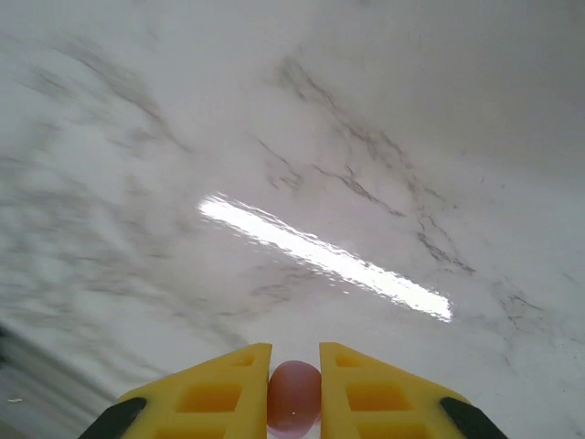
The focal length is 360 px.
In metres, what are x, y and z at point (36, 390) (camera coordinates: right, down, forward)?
(-0.228, 0.150, 0.318)

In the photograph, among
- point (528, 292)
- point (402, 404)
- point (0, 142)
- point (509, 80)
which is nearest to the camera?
point (402, 404)

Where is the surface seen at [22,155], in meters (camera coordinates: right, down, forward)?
(-0.174, -0.043, 0.230)

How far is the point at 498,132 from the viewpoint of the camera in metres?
0.140

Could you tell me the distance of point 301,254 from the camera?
186mm

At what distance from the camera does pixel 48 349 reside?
29.1 cm

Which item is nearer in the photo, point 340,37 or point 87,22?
point 340,37

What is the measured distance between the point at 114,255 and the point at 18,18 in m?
0.142

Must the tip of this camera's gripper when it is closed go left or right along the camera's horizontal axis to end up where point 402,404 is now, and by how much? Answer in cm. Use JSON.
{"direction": "right", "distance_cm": 2.0}

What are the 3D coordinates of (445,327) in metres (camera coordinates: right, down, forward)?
(0.074, 0.051, 0.173)

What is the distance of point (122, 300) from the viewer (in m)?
0.242

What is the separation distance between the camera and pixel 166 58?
176 mm

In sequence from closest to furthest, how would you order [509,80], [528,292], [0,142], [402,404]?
[402,404]
[509,80]
[528,292]
[0,142]

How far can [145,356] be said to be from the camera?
253 mm

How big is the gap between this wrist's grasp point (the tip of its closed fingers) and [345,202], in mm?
92

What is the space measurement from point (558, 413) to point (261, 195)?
0.573ft

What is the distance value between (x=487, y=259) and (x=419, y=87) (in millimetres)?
79

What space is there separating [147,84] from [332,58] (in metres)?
0.097

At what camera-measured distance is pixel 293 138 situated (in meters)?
0.167

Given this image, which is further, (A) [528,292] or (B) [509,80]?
(A) [528,292]

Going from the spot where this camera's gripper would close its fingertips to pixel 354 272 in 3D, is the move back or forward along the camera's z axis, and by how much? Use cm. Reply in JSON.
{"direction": "forward", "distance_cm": 8.6}

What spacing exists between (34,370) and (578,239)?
395mm

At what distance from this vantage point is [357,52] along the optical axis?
147 millimetres

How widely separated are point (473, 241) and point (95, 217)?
8.46 inches

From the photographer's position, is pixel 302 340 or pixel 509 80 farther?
pixel 302 340

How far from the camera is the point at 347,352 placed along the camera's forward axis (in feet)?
0.270

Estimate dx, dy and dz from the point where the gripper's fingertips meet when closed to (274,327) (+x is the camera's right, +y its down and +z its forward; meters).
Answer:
(-0.011, 0.025, 0.114)
